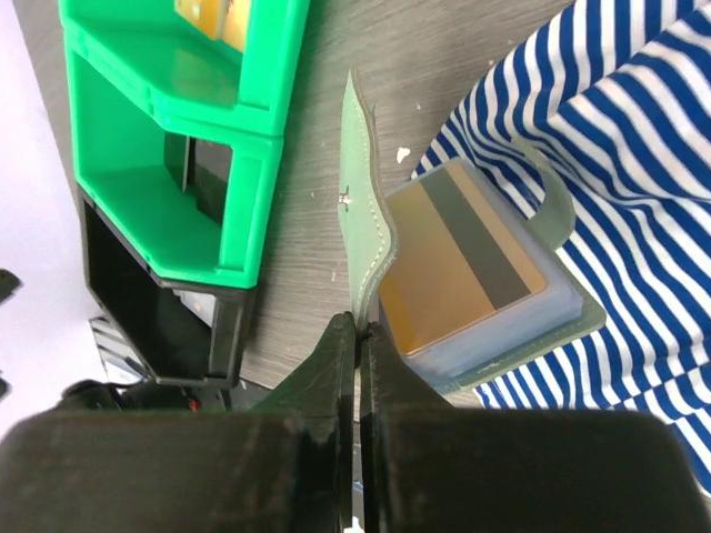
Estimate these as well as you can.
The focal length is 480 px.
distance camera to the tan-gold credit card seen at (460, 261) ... 16.3 centimeters.
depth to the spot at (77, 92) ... 35.3 centimeters.
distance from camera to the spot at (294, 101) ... 31.0 centimeters.
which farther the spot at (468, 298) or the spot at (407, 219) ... The spot at (407, 219).
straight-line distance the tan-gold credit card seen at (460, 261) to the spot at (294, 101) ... 19.5 centimeters.
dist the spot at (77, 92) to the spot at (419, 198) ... 29.8 centimeters.
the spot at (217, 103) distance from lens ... 27.3 centimeters.
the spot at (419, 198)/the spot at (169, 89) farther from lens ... The spot at (169, 89).
